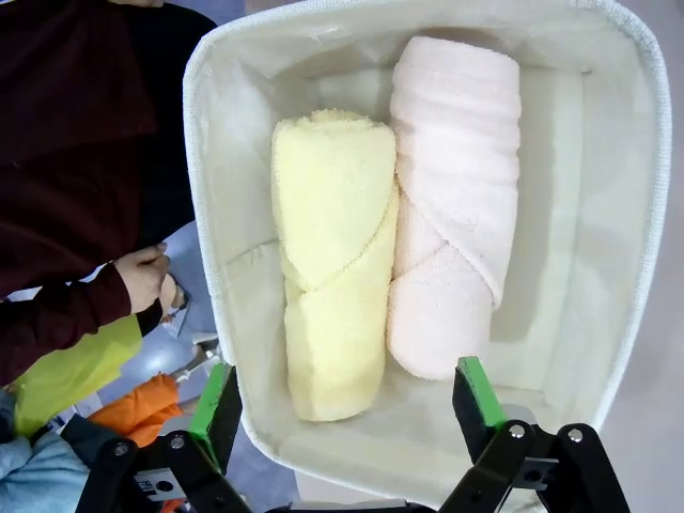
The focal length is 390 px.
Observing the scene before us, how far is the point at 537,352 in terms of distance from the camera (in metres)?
0.281

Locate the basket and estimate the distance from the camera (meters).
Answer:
(208, 213), 0.194 meters

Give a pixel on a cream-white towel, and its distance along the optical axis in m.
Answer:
(454, 204), 0.212 m

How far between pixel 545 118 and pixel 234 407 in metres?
0.249

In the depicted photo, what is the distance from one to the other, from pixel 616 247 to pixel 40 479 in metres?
1.422

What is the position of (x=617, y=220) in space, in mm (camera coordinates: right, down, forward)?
(146, -22, 168)

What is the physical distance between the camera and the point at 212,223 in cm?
19.7

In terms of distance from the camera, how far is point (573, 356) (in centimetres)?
23.2

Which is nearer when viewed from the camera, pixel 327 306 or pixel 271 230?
pixel 327 306

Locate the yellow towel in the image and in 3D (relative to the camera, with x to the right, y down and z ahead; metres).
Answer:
(332, 257), at (-0.005, -0.003, 0.218)

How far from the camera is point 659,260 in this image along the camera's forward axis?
8.66 inches

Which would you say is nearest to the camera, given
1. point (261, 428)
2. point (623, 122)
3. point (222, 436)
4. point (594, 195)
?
point (222, 436)

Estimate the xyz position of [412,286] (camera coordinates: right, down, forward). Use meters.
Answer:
(0.043, 0.015, 0.233)

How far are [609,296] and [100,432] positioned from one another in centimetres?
150.1

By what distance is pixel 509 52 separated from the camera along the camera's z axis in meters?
0.192

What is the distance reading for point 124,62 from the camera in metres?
0.337

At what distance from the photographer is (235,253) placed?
219mm

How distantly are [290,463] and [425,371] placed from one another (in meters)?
0.118

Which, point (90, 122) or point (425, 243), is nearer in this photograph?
point (425, 243)

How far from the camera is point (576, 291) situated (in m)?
0.238
